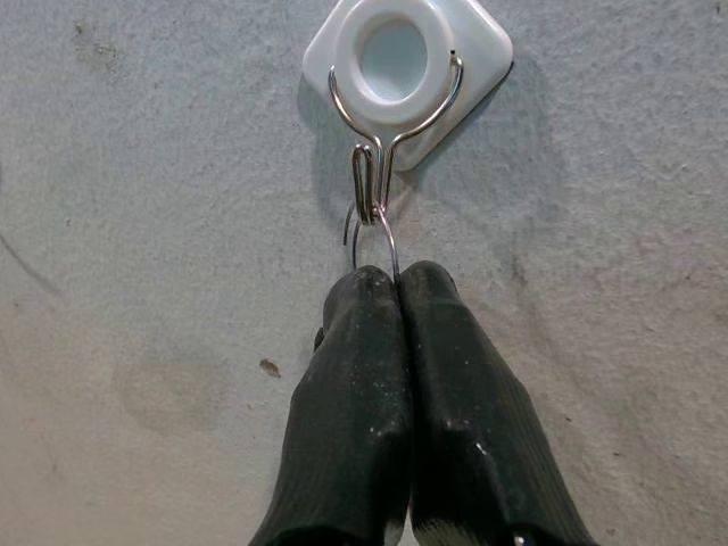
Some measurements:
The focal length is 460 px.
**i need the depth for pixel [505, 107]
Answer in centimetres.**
10.7 centimetres

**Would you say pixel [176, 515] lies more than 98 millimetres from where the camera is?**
yes

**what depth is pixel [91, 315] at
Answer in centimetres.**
19.0 centimetres

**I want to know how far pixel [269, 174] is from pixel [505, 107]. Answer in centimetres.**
7.0 centimetres

